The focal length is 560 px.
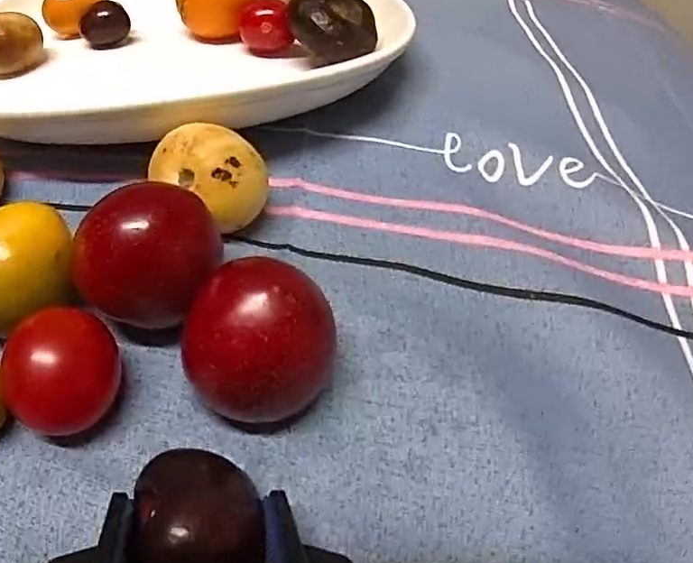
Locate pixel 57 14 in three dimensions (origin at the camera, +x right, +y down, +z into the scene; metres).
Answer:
(-0.155, -0.165, 0.268)

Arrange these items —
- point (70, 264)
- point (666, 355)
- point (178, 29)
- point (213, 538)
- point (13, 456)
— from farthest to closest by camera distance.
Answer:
point (178, 29) → point (666, 355) → point (70, 264) → point (13, 456) → point (213, 538)

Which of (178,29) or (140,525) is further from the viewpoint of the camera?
(178,29)

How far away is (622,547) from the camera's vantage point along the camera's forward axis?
0.404 ft

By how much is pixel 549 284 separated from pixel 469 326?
38 mm

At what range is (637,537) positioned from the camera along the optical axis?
125 millimetres

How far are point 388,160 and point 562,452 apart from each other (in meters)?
0.13

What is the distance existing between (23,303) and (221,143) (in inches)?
3.04

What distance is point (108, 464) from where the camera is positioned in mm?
124

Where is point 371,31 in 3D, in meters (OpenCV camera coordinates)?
(0.018, -0.120, 0.249)

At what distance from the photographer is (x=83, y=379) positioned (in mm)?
118

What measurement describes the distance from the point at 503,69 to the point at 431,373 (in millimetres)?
207

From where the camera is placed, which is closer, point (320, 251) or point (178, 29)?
point (320, 251)

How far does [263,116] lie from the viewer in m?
0.20

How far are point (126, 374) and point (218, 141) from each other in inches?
3.05

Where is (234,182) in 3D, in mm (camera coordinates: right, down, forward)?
(-33, -30, 165)

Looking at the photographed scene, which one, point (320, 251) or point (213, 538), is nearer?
point (213, 538)

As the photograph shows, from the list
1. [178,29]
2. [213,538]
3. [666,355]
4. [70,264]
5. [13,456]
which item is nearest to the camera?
[213,538]

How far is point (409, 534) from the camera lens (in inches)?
4.76

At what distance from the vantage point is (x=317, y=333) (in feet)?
0.41

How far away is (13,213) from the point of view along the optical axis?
0.14 m

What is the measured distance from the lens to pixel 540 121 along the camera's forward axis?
252 mm

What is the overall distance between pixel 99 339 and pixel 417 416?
84 mm
